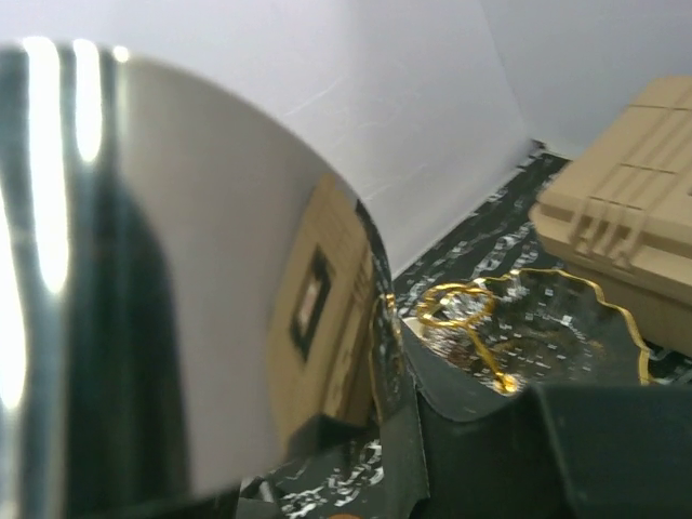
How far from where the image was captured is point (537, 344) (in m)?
0.33

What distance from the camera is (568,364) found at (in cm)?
30.7

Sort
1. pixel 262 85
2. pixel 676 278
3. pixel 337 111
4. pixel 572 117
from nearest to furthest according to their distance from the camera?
1. pixel 676 278
2. pixel 262 85
3. pixel 337 111
4. pixel 572 117

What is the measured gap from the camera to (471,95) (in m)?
0.82

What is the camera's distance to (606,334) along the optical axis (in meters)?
0.30

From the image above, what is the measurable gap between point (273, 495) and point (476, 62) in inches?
29.72

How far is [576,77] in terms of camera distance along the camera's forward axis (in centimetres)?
70.8

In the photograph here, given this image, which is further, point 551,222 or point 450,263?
point 450,263

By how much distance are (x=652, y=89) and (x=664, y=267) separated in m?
0.23

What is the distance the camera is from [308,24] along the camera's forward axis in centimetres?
65.7

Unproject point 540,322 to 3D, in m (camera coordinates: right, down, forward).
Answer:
(0.138, 0.045, 0.332)

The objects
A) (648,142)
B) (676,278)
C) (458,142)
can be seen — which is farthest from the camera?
(458,142)

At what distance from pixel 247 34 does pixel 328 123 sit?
0.17 metres

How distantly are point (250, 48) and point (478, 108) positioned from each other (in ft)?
1.36

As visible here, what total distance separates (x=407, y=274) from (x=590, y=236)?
412mm

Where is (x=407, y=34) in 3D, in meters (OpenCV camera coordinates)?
(0.094, -0.347, 0.722)

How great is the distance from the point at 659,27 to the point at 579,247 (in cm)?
32.1

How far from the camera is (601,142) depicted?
1.580 feet

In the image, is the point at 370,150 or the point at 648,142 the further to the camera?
the point at 370,150

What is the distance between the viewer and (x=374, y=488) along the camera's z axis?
0.59 metres

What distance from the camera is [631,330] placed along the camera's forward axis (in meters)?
0.29

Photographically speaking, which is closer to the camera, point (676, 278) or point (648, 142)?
point (676, 278)

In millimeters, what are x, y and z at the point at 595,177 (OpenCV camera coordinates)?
(241, -79, 451)
